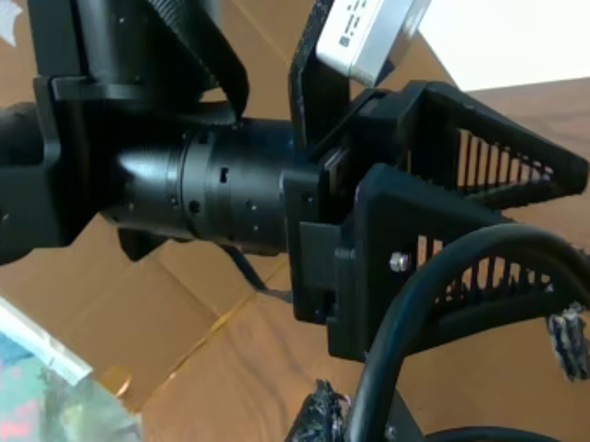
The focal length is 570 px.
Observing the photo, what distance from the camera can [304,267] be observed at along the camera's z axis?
7.48 inches

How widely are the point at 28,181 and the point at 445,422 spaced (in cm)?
37.4

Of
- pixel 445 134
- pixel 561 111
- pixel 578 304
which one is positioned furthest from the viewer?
pixel 561 111

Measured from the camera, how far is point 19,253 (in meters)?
0.233

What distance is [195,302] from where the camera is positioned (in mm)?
974

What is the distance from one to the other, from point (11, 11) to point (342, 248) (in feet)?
2.793

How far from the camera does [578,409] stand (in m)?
0.377

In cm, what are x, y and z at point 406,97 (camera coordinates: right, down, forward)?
(4.8, -5.2, 23.6)

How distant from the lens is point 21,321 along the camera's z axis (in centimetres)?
91.1

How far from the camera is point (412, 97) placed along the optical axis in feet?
0.773

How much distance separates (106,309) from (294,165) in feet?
2.702

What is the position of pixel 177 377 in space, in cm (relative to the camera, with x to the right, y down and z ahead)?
(-19.4, 26.2, 95.6)

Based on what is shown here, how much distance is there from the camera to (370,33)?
0.177 m

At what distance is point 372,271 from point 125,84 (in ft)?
0.401

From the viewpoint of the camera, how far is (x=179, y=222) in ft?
0.764

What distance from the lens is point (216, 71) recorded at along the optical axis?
0.223 metres

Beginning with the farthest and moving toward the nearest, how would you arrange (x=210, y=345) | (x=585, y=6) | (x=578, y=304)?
(x=210, y=345)
(x=585, y=6)
(x=578, y=304)

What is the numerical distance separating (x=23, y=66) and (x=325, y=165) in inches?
31.91

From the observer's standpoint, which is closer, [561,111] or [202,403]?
[561,111]

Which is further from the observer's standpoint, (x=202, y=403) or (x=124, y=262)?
(x=124, y=262)

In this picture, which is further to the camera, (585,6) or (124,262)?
(124,262)

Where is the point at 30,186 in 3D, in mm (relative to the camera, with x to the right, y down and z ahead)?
(-99, -13, 220)

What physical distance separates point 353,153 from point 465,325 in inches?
2.86
